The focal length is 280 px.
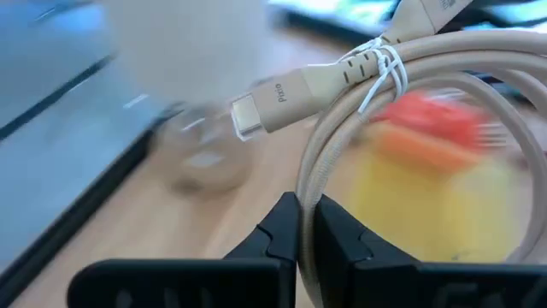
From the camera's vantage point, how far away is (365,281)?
0.169 ft

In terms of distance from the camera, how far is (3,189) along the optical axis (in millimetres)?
1189

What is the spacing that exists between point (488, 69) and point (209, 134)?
1.147 ft

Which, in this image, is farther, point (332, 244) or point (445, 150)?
point (445, 150)

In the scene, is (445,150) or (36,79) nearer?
(445,150)

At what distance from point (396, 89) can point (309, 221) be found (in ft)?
0.17

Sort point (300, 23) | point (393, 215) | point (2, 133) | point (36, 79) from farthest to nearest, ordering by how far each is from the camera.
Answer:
1. point (36, 79)
2. point (2, 133)
3. point (300, 23)
4. point (393, 215)

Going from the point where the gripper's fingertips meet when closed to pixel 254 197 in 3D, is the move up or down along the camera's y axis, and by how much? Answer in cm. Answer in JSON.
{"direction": "down", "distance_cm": 3.7}

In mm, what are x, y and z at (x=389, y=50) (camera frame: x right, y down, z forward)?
(36, -34, 87)

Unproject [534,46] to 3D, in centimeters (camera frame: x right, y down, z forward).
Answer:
(7.6, -3.2, 8.1)

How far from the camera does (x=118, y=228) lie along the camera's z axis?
33.5cm

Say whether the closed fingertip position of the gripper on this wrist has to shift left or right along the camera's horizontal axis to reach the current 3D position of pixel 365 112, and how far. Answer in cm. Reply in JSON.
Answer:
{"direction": "right", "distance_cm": 1.9}

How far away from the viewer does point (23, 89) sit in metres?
1.58

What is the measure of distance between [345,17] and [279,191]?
536 mm

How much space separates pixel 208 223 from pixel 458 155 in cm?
38.3

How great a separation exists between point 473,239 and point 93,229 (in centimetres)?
49.9

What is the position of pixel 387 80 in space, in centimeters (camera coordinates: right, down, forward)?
(3.5, -2.4, 8.7)

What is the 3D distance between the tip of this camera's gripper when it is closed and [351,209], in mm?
298

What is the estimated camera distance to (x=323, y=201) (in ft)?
0.31

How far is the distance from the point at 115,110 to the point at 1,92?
65.2 centimetres

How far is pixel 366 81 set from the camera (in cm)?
8.9

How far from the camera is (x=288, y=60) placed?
59.3 cm

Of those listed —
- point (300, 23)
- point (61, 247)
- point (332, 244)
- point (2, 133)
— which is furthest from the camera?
point (2, 133)

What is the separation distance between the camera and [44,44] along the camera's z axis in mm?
1851

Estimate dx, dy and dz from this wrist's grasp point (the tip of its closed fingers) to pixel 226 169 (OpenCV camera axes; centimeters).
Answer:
(-7.6, -0.2, 25.7)

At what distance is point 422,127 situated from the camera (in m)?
0.44

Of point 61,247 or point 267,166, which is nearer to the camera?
point 61,247
